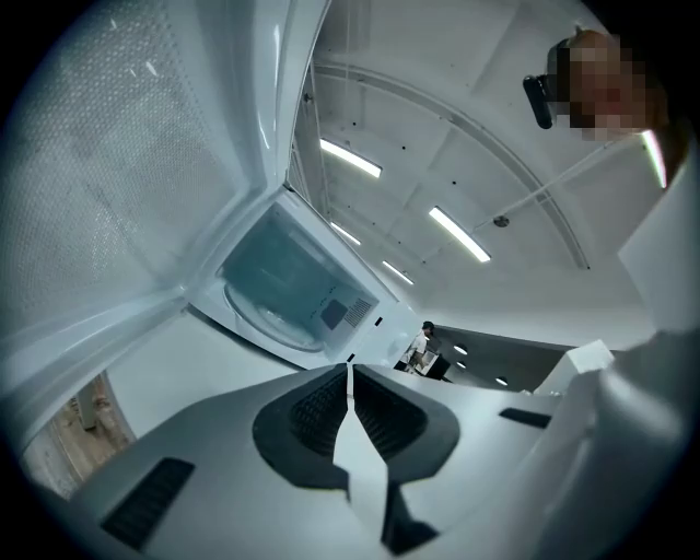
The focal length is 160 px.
(1) What's the range from the camera to the spot at pixel (303,155), in inches?
Solution: 120.5 in
(2) The spot at pixel (406,346) is how far from the camera, in inches?
Solution: 14.5 in
(3) Can you tell how far the spot at pixel (313,217) is from the camera, in inches?
Solution: 10.0 in
(4) What's the depth of the spot at pixel (290,269) in this frame, in inches?
Solution: 19.2 in
(5) How far off is the spot at pixel (272,228) from whoever took this picture, in inches?
Solution: 17.1 in
(6) Is the spot at pixel (284,273) less than 10 in away from where the picture was taken? Reply YES or NO.
Solution: NO
(7) Now find how far the spot at pixel (272,228) is from the spot at pixel (290,269). [inches]
Solution: 5.3 in
